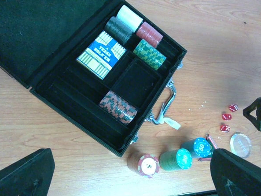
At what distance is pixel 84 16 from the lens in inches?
13.53

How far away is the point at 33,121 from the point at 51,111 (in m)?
0.036

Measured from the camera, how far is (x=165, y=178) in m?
0.367

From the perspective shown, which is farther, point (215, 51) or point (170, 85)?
point (215, 51)

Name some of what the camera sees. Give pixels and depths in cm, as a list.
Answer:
- packed chip stacks [148, 54]: 37.4 cm
- card deck [101, 54]: 35.5 cm

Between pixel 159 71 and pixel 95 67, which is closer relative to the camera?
pixel 95 67

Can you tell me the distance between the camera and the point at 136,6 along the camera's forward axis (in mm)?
452

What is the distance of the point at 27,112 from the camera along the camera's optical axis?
1.043 ft

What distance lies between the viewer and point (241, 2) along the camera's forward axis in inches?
23.16

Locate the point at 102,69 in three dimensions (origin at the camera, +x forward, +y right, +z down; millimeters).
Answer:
(351, -56, -57)

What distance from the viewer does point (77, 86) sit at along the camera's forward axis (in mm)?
343

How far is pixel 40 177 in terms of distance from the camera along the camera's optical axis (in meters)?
0.082

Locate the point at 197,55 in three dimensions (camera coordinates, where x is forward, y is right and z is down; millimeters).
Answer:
(471, 186, -116)

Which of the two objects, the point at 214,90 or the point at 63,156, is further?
the point at 214,90

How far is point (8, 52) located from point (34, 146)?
16.5cm

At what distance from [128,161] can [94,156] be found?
0.068 m

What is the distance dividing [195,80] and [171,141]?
17.5 cm

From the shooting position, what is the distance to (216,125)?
1.432 ft
